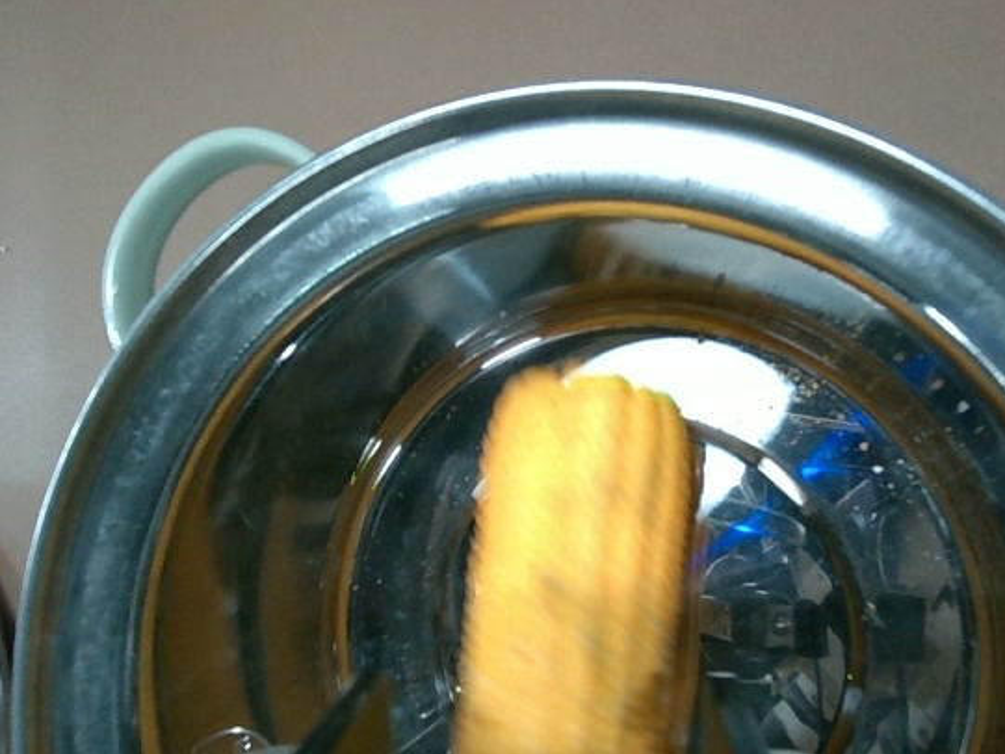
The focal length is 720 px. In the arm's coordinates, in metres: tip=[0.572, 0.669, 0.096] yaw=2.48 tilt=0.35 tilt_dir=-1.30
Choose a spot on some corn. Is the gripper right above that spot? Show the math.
Corn: at (571, 682)
Spot straight below the gripper: (551, 706)
Gap right in the image ≈ 0.008 m
Gap up in the image ≈ 0.009 m
Image right, in the arm's axes = (cos(yaw), sin(yaw)) = (cos(2.48), sin(2.48)) = (-0.789, 0.614)
Image up, in the arm's axes = (-sin(yaw), cos(yaw)) = (-0.614, -0.789)
Move = gap right × image right + gap up × image up = 0.008 × (-0.789, 0.614) + 0.009 × (-0.614, -0.789) = (-0.012, -0.002) m
Target = tip + move = (0.572, 0.669) + (-0.012, -0.002) = (0.560, 0.667) m
Distance to move = √((-0.012)² + (-0.002)²) = 0.012 m
Lined up (within 0.02 m)? 0.012 < 0.02, so yes
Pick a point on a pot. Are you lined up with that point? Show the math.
Pot: at (942, 431)
Spot straight below the gripper: (551, 706)
Gap right in the image ≈ 0.085 m
Gap up in the image ≈ 0.060 m
Image right, in the arm's axes = (cos(yaw), sin(yaw)) = (cos(2.48), sin(2.48)) = (-0.789, 0.614)
Image up, in the arm's axes = (-sin(yaw), cos(yaw)) = (-0.614, -0.789)
Move = gap right × image right + gap up × image up = 0.085 × (-0.789, 0.614) + 0.060 × (-0.614, -0.789) = (-0.104, 0.005) m
Target = tip + move = (0.572, 0.669) + (-0.104, 0.005) = (0.468, 0.674) m
Distance to move = √((-0.104)² + 0.005²) = 0.104 m
Lined up (within 0.02 m)? 0.104 ≥ 0.02, so no
